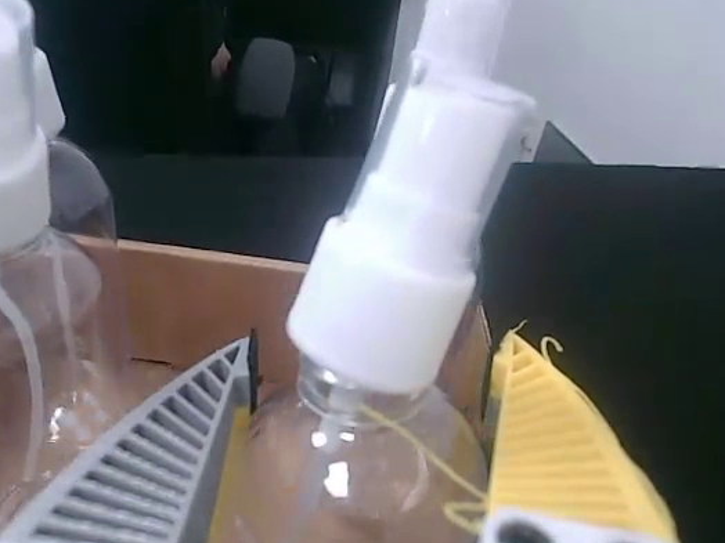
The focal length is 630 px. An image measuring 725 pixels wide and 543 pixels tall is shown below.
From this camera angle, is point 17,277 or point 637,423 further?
point 637,423

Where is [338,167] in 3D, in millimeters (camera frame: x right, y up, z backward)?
(-16, 67, -402)

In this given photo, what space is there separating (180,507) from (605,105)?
4.227 ft

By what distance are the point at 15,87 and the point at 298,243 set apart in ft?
0.78

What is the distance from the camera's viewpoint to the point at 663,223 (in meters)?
0.40

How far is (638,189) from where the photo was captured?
434 mm

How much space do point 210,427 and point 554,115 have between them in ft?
4.74

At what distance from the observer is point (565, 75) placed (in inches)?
53.10

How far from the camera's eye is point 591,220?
0.39 m

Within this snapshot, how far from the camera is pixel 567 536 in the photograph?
0.07 m

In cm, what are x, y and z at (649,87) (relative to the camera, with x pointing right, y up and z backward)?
(48.9, 31.5, -109.5)

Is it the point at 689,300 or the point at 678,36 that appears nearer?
the point at 689,300

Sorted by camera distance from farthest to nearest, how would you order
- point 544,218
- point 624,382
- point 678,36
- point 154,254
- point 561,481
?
point 678,36 > point 544,218 > point 624,382 > point 154,254 > point 561,481

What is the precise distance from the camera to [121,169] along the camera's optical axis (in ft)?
1.19

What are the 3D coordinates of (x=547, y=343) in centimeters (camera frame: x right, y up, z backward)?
(8.4, -3.2, -29.4)

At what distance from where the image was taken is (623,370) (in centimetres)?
28.6

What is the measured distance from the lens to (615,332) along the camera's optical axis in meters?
0.31

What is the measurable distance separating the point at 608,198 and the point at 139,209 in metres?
0.29

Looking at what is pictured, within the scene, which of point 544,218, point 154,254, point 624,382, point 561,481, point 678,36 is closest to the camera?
point 561,481

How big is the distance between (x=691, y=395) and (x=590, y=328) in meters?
0.05

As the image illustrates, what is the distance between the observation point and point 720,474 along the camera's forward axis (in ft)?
0.81

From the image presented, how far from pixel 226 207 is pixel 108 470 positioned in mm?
270
